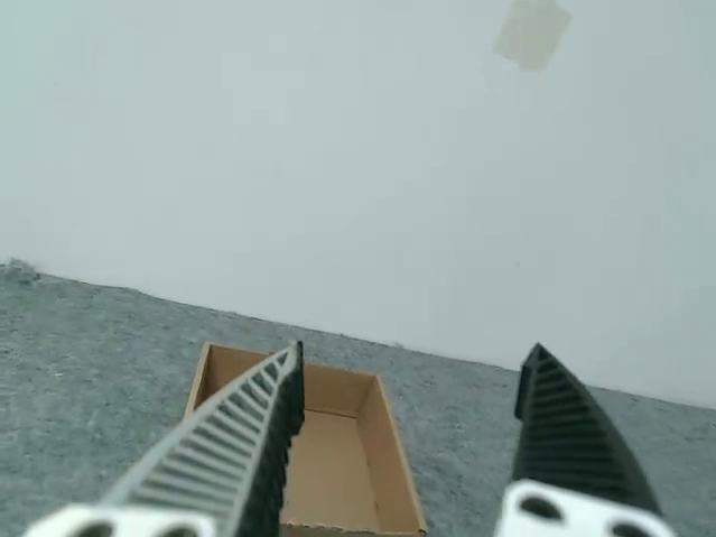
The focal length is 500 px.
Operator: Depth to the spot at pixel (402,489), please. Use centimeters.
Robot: The spot at pixel (402,489) has a depth from the camera of 34.3 centimeters.
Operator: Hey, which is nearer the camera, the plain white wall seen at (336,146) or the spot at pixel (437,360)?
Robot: Between the spot at pixel (437,360) and the plain white wall seen at (336,146), the nearer to the camera turns out to be the plain white wall seen at (336,146).
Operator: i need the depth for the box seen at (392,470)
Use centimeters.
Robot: The distance between the lens and the box seen at (392,470) is 36.4 centimeters.
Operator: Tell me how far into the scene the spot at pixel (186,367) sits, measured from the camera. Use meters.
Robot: From the lens, the spot at pixel (186,367) is about 0.453 meters away.
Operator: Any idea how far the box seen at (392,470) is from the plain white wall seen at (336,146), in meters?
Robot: A straight line from the box seen at (392,470) to the plain white wall seen at (336,146) would be 0.301 meters long.
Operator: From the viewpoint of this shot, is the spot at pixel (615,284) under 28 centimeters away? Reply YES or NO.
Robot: NO
